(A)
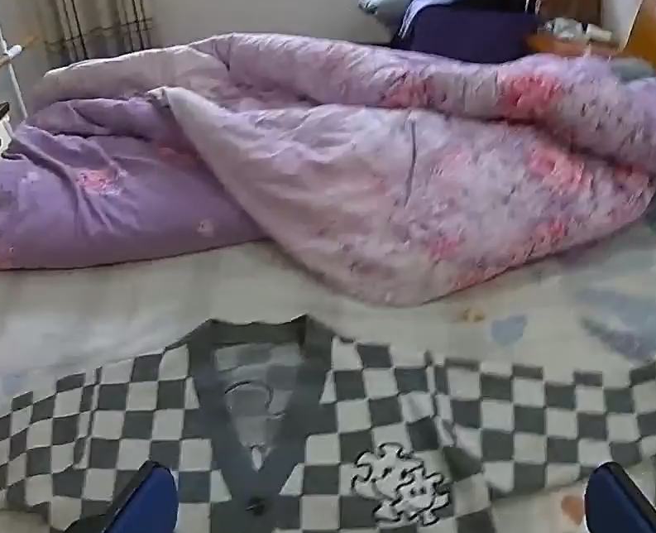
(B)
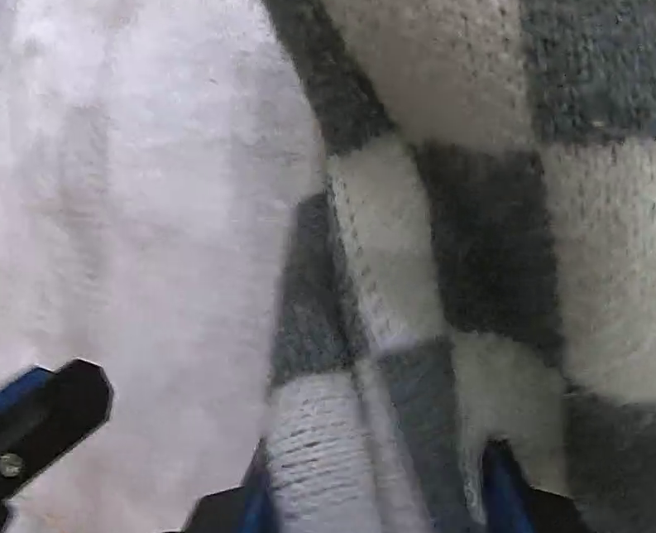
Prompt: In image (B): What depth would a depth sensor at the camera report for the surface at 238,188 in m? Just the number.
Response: 0.21

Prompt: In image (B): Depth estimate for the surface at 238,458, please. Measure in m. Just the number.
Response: 0.22

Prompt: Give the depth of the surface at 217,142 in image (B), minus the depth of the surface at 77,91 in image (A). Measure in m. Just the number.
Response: -1.10

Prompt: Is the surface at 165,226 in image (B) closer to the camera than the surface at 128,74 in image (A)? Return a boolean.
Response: true

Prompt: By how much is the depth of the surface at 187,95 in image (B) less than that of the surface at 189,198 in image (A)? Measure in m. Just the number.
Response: 0.74

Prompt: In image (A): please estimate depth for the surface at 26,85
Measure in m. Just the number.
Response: 2.70

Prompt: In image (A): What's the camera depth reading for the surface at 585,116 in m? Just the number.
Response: 0.80

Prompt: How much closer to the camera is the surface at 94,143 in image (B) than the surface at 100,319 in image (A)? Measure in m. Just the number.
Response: 0.59

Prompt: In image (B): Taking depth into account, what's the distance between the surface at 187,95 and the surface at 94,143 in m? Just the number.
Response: 0.08

